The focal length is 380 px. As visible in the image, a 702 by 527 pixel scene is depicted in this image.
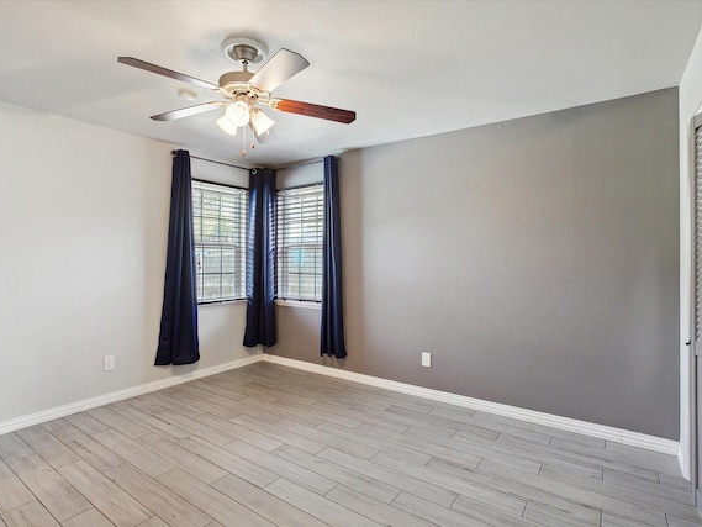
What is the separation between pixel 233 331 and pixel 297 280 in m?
0.99

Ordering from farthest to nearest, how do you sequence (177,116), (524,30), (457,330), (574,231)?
1. (457,330)
2. (574,231)
3. (177,116)
4. (524,30)

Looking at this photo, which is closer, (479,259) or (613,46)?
(613,46)

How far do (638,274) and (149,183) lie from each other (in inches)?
169

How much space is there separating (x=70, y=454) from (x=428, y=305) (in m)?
3.00

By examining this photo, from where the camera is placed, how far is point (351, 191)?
4.14 m

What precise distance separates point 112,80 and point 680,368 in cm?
426

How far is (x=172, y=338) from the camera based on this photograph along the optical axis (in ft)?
12.7

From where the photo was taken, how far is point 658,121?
2.62 metres

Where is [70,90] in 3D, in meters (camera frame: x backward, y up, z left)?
(-2.64, 1.22, 1.98)

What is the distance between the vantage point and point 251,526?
1.88 metres

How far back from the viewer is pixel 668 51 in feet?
6.98

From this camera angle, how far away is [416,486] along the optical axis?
2.22 m

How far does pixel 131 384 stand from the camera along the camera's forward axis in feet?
11.9

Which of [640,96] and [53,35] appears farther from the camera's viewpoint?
[640,96]

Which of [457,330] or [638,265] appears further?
[457,330]

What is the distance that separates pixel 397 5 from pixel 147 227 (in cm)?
313

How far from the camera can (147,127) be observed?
341 centimetres

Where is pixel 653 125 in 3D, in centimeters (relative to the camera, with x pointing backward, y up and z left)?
(-264, 96, -210)

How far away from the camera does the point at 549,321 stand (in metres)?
3.04

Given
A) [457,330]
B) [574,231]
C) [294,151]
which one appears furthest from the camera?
[294,151]

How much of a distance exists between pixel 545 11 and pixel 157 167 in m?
3.52

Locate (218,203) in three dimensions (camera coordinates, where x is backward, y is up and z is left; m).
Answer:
(-4.42, 0.71, 1.55)
